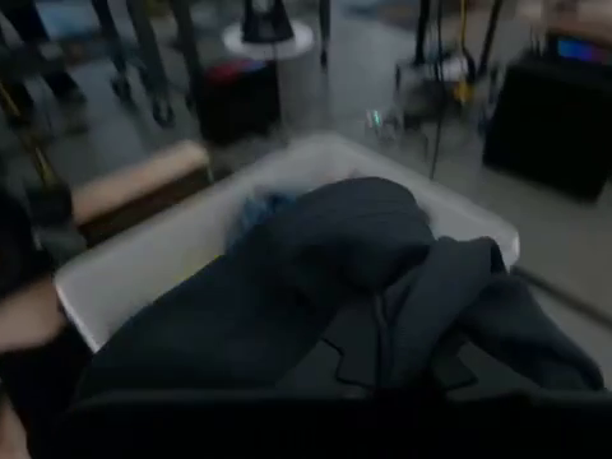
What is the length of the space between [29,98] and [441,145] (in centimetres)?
258.4

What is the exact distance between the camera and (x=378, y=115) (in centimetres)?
258.0

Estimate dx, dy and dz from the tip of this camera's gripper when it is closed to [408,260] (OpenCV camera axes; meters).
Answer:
(0.010, -0.010, 0.008)

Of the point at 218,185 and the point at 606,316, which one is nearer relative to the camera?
the point at 218,185

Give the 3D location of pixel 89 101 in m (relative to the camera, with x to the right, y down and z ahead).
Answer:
(-1.423, -0.848, 2.849)

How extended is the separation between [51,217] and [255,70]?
6.084ft

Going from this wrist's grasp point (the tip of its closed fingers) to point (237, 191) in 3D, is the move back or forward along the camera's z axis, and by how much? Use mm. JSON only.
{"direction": "forward", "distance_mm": 397}

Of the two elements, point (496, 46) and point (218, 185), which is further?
point (496, 46)

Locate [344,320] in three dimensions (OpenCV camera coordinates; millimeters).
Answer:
(8, 18, 83)

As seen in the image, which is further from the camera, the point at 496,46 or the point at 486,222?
the point at 496,46

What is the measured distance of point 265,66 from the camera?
7.245ft

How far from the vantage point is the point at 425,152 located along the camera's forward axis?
2313 mm

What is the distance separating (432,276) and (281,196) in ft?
1.505

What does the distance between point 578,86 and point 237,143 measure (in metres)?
1.726

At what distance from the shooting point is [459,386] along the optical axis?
0.057 m

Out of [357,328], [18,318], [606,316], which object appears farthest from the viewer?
[606,316]

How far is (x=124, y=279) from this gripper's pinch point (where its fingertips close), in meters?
0.384

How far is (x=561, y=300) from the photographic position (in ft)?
5.133

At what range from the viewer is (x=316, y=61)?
3.255 m

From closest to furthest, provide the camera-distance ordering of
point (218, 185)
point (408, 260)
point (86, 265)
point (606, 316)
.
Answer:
1. point (408, 260)
2. point (86, 265)
3. point (218, 185)
4. point (606, 316)

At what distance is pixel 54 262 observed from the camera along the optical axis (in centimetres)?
70.2

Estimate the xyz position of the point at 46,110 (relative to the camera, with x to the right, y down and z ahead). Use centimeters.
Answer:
(-164.7, -76.0, 276.2)

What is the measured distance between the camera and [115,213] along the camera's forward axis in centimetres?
79.5

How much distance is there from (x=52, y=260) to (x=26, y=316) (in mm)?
100

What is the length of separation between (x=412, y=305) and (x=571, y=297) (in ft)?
5.993

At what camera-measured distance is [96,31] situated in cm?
259.9

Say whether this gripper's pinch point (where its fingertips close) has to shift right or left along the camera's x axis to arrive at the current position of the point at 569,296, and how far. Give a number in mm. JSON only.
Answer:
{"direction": "right", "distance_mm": 1039}
